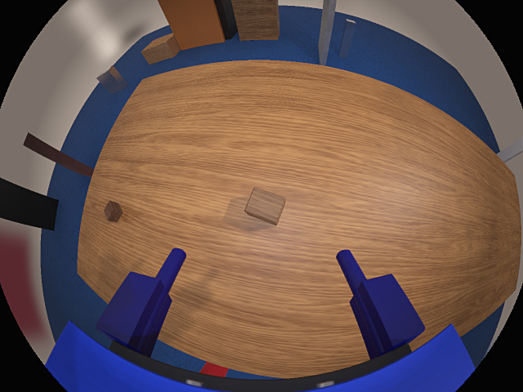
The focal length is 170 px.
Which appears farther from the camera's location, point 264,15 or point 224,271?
point 264,15

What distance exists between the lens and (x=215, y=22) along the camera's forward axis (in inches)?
49.54

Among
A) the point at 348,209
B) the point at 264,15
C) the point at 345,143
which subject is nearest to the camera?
the point at 348,209

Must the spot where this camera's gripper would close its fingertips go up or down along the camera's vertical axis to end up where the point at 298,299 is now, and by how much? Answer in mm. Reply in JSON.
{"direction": "down", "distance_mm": 97}

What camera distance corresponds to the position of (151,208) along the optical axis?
0.24 metres

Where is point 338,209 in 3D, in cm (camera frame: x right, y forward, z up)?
(10.4, 21.5, -1.8)

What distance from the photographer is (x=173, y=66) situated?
154.9 centimetres

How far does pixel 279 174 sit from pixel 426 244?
0.28 meters

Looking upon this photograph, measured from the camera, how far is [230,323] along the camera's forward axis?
0.19m

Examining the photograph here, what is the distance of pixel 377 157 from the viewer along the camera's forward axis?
227 millimetres

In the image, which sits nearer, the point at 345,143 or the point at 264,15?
the point at 345,143

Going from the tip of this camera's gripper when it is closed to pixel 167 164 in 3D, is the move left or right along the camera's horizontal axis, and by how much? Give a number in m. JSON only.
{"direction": "left", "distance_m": 0.160}

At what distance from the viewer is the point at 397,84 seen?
1.18 metres

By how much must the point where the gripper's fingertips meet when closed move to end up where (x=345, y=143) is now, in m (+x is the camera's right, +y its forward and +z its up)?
(0.132, 0.139, 0.120)

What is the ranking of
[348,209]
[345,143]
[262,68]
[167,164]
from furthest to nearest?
[262,68]
[167,164]
[345,143]
[348,209]

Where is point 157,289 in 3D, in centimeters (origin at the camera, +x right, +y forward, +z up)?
(-4.9, 6.2, -4.4)

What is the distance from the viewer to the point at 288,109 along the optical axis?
263 millimetres

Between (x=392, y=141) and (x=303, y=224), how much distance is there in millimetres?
224

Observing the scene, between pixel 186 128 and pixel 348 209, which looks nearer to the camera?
pixel 348 209

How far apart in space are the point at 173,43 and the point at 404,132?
9.175 ft

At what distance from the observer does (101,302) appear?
35.37 inches

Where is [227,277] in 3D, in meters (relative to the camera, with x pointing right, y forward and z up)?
(-0.045, 0.207, -0.108)

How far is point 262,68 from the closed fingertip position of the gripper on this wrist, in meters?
0.38

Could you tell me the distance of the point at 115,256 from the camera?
22.9 cm

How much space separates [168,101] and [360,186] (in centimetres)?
41.3

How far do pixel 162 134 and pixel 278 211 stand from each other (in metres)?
0.27

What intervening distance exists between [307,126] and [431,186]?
26.0 cm
